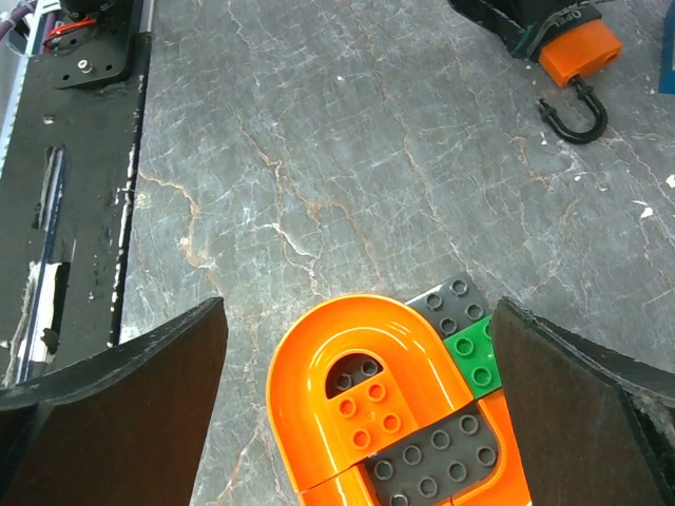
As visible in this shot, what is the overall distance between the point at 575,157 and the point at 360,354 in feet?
0.581

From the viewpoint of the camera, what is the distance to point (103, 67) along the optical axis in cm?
38.5

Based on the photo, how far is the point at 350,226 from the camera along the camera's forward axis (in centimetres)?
29.0

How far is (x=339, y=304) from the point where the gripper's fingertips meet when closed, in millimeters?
95

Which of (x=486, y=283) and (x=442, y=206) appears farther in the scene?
(x=442, y=206)

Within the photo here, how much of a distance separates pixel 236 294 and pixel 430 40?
0.745ft

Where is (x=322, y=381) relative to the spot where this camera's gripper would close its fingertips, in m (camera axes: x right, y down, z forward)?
(-0.015, 0.048, 0.082)

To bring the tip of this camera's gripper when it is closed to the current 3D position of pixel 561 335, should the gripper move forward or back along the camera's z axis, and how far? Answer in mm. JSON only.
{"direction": "back", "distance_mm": 45}

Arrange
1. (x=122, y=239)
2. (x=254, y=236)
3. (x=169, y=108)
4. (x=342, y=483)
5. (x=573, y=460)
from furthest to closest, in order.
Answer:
(x=169, y=108) → (x=122, y=239) → (x=254, y=236) → (x=342, y=483) → (x=573, y=460)

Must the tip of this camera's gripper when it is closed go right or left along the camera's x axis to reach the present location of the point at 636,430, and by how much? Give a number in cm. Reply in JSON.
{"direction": "right", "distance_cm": 3.9}

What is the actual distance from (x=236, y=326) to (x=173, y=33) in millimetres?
270

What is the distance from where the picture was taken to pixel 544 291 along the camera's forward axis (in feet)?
0.810

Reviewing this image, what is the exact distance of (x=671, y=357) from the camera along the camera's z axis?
0.220 m

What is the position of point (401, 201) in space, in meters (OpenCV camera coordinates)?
(0.041, -0.032, 0.287)

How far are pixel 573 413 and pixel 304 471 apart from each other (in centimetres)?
16.1

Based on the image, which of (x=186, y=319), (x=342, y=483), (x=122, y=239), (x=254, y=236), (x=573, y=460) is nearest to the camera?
(x=573, y=460)

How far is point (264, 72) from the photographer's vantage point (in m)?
0.355

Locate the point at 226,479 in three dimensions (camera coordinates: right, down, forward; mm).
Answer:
(-61, 125, 253)

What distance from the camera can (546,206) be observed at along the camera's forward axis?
0.264 meters

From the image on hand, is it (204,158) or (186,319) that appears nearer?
(186,319)

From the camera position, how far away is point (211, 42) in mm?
381

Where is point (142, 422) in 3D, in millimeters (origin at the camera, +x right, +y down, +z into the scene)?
(-39, 34, 94)

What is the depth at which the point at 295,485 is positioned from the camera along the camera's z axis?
0.216 meters

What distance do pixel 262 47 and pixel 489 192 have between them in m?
0.218

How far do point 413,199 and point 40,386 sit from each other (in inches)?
9.23

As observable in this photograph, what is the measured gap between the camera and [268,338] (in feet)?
0.907

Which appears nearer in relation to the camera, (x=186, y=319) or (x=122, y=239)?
(x=186, y=319)
